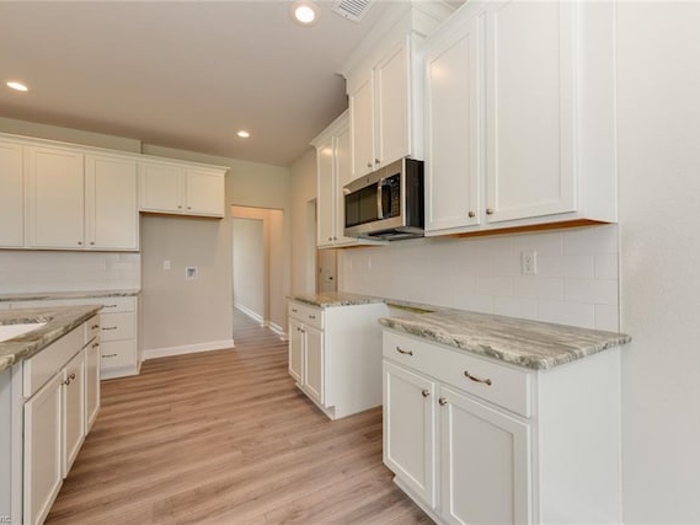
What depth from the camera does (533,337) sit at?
49.5 inches

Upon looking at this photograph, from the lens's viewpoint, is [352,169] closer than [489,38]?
No

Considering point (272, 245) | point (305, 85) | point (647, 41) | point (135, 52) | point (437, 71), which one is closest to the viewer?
point (647, 41)

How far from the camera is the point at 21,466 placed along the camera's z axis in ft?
4.04

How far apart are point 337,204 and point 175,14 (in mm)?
1668

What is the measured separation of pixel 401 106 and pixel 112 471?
8.98 feet

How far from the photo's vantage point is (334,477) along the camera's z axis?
69.7 inches

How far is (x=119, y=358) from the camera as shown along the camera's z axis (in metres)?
3.39

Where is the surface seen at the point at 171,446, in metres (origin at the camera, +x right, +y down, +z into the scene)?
(-1.15, 1.20, 2.12)

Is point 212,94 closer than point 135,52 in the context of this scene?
No

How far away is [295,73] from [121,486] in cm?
296

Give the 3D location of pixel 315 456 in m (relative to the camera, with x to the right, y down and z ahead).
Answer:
(-0.21, 1.19, 1.96)

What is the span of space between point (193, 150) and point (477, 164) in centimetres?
405

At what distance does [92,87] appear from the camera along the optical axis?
2833mm

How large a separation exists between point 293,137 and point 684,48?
344 cm

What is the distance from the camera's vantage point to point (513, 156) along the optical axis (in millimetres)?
1405

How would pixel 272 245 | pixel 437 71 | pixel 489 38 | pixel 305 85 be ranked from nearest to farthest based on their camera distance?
pixel 489 38, pixel 437 71, pixel 305 85, pixel 272 245

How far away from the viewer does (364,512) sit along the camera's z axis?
4.99 feet

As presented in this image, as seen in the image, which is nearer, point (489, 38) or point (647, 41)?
point (647, 41)

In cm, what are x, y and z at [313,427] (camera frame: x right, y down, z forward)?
(-26, 119, 231)

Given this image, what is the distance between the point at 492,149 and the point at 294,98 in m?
2.17

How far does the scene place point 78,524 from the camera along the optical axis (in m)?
1.51

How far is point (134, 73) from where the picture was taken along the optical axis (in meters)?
2.61
